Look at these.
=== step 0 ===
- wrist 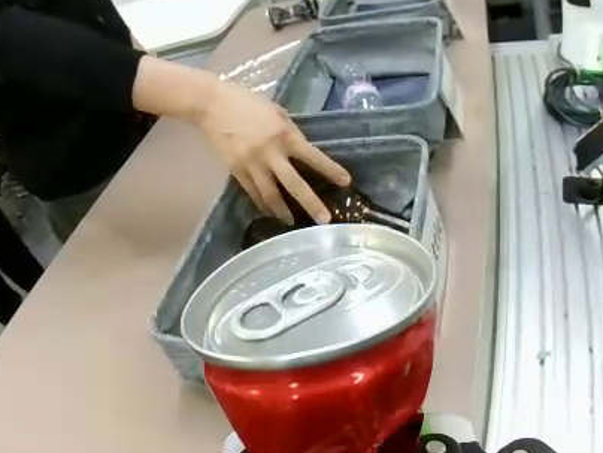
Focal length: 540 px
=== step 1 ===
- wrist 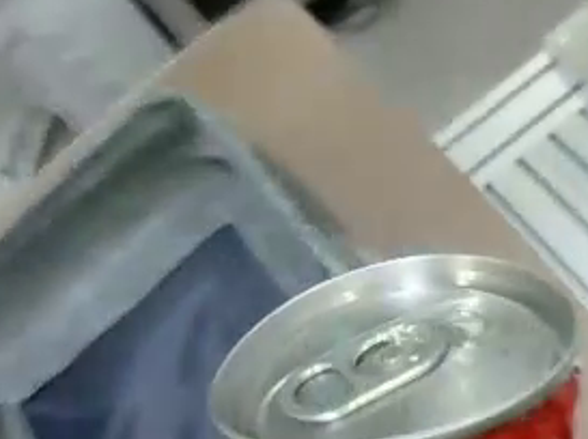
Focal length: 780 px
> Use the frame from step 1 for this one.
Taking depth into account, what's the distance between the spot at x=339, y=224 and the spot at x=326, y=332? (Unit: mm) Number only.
297
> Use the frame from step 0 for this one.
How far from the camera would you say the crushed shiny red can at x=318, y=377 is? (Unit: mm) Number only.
86
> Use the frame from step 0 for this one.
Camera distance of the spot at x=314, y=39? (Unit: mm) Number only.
852
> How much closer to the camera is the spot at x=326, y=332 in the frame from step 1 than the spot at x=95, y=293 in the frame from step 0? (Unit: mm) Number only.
548
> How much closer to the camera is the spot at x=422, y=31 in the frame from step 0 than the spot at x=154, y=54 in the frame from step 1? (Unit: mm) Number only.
812
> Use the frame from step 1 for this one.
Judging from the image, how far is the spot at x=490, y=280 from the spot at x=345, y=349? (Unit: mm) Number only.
25
